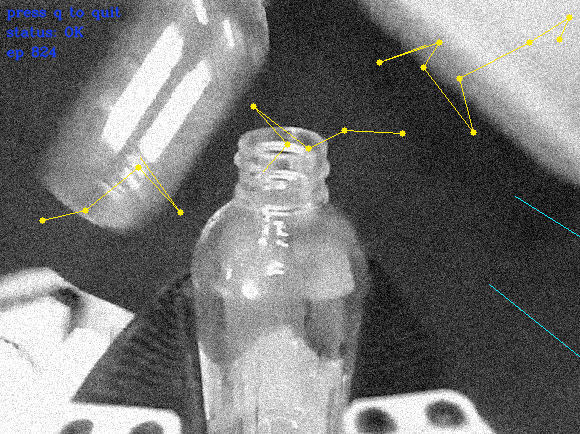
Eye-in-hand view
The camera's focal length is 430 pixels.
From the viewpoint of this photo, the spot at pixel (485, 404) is 250mm away.
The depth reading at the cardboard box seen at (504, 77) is 127mm.
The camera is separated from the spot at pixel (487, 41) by 170mm.
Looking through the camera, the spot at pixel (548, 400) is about 253mm away.
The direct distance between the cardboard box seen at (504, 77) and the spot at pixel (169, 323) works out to 115mm.
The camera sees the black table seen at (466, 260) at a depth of 212mm.
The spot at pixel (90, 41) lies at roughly 166mm from the camera.
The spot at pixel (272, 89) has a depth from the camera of 176mm.
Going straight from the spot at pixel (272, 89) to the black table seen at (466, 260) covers 124mm.
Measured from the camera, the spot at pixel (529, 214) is 204mm away.
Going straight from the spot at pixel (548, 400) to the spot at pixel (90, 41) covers 297mm.
